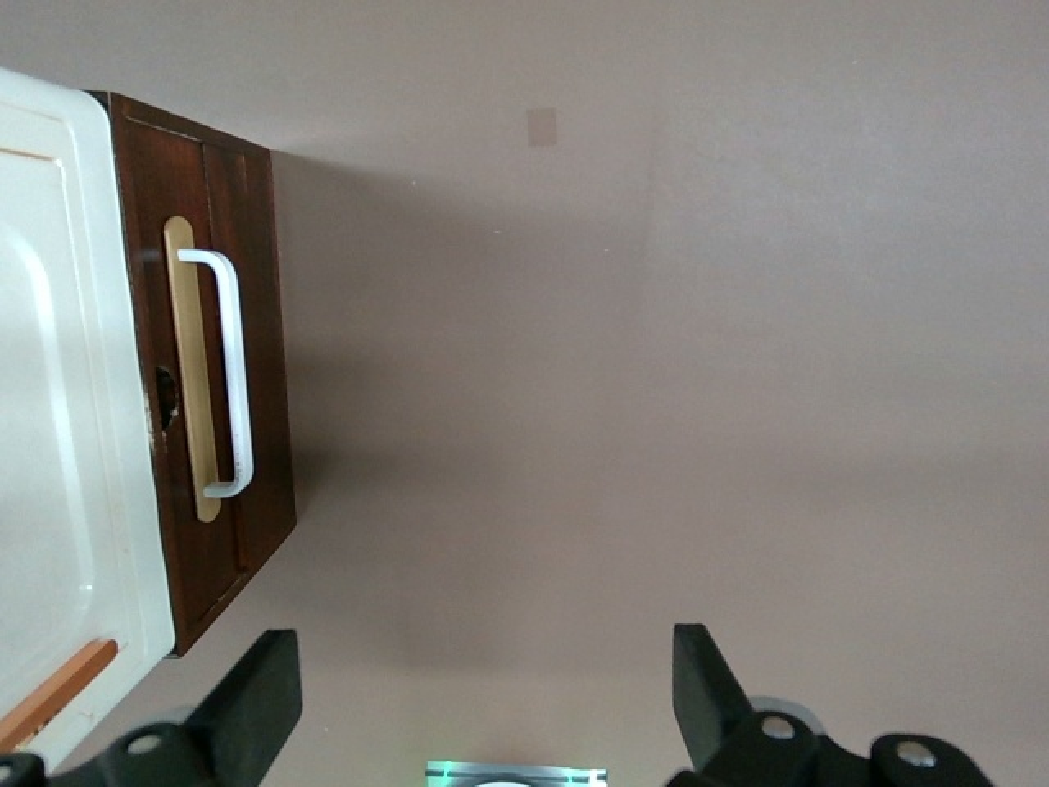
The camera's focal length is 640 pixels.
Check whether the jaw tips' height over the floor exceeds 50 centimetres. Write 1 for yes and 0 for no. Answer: 0
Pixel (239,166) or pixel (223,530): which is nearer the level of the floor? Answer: Pixel (239,166)
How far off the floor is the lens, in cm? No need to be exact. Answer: ~56 centimetres
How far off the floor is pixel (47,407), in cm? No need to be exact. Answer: ~27 centimetres
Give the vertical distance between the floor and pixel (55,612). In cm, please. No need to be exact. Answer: ~29 centimetres
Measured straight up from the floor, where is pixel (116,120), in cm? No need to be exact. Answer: ~19 centimetres
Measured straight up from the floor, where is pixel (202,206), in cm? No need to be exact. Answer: ~12 centimetres
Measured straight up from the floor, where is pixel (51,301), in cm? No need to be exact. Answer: ~26 centimetres
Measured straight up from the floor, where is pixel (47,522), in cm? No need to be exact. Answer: ~28 centimetres
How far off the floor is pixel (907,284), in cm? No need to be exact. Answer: ~0 centimetres
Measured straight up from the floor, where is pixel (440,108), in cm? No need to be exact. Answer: ~0 centimetres
